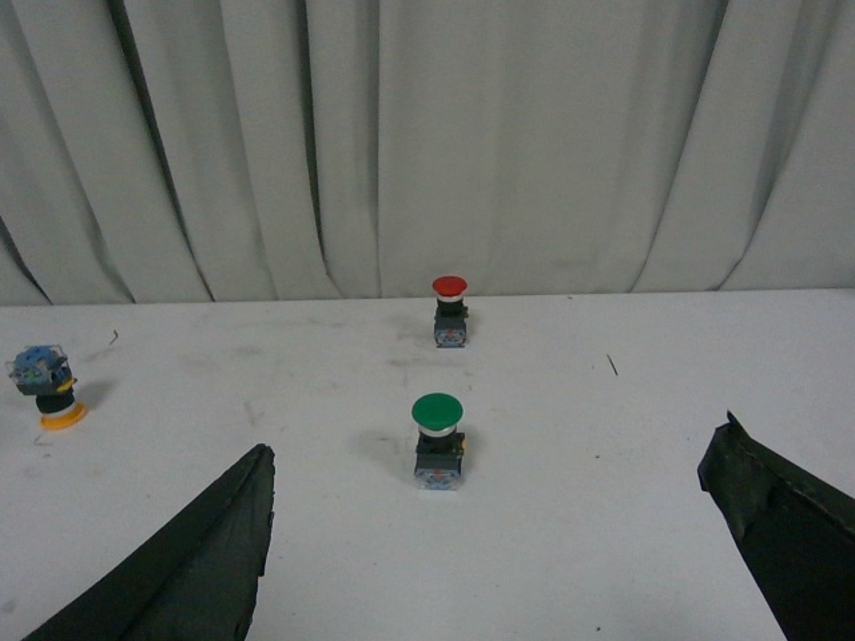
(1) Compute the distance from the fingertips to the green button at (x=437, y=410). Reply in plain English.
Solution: approx 29.9cm
